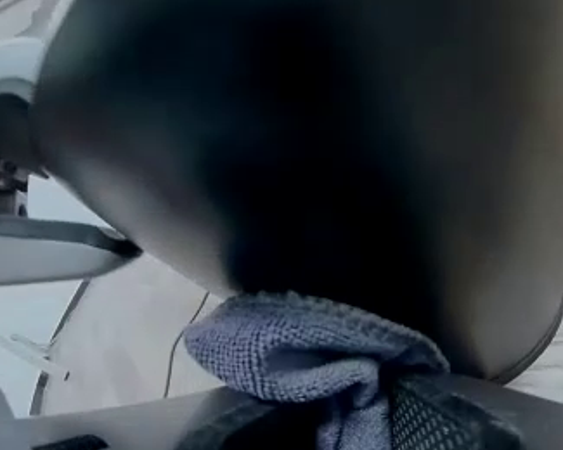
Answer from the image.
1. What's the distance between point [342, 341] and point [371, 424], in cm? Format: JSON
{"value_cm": 4}
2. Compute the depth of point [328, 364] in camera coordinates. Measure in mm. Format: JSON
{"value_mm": 84}
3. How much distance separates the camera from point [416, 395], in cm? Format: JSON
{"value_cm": 7}
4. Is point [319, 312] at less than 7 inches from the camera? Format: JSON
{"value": true}
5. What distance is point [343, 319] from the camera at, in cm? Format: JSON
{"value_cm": 8}
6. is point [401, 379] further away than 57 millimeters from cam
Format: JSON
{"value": true}
